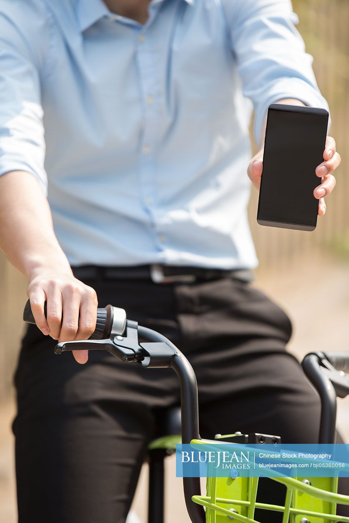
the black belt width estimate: 0.03 metres
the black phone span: 0.15 metres
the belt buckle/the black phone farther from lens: the belt buckle
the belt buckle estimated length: 0.07 metres
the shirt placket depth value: 1.66 metres
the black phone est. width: 0.07 metres
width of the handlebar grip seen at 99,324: 0.04 metres
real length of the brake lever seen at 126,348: 0.15 metres
